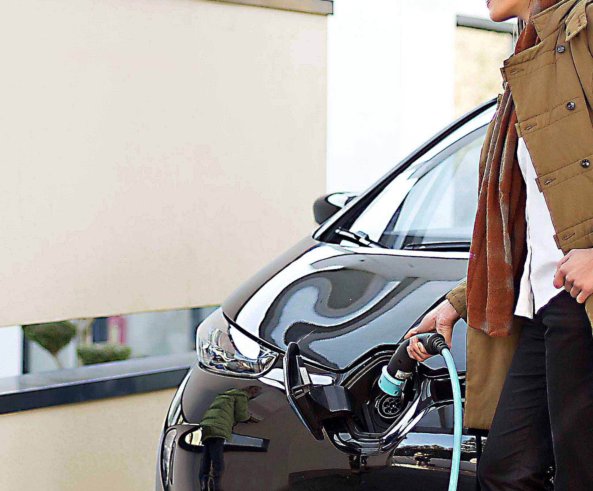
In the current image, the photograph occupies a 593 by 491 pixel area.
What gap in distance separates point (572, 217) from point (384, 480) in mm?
718

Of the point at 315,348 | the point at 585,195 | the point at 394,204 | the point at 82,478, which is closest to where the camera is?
the point at 585,195

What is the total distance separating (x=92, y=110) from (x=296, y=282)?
1.53 metres

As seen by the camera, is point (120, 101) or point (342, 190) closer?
point (120, 101)

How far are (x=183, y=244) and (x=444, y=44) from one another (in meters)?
3.58

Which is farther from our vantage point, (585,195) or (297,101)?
(297,101)

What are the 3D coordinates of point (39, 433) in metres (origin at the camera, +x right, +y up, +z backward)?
(-0.87, -0.64, -4.86)

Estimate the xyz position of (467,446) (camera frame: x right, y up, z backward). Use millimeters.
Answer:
(372, -438, -3171)

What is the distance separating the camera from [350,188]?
7548 mm

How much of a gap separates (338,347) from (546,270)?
0.60m

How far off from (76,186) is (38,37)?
20.9 inches

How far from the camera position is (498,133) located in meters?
3.20

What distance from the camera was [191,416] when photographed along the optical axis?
3.57 metres

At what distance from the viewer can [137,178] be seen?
525 cm

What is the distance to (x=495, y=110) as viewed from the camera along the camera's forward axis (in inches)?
129

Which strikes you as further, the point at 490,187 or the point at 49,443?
the point at 49,443

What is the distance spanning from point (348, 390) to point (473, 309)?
1.19 feet

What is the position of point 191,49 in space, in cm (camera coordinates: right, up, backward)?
(-40, 74, -548)

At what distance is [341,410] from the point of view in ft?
10.9

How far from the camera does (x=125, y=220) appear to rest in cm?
520

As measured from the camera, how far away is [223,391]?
354cm

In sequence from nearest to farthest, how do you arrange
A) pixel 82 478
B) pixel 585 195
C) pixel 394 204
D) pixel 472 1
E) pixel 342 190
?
1. pixel 585 195
2. pixel 394 204
3. pixel 82 478
4. pixel 342 190
5. pixel 472 1

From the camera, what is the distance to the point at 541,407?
3.10m
